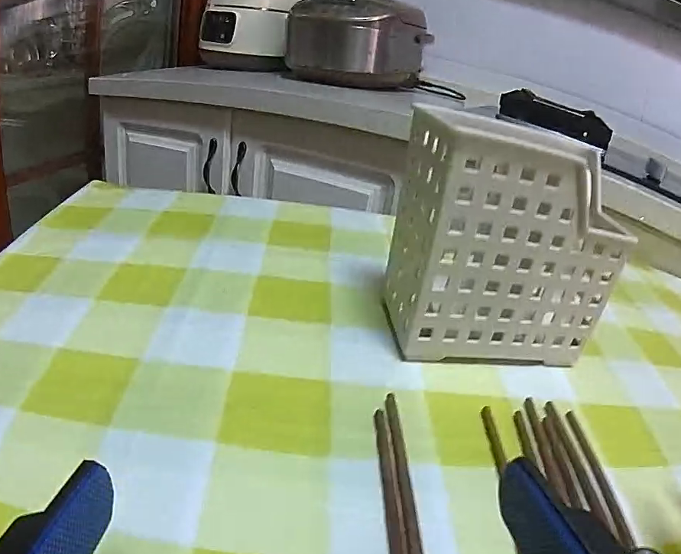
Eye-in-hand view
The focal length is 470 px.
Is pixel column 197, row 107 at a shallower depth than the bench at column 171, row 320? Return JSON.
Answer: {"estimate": false}
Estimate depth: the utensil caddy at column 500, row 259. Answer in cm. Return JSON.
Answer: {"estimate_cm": 26.9}
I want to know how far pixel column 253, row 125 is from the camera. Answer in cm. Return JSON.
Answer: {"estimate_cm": 80.0}
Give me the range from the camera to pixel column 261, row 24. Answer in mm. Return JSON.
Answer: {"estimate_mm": 995}
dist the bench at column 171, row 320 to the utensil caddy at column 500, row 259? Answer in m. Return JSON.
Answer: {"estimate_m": 0.213}
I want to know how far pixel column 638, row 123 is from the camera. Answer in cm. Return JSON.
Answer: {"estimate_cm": 97.5}
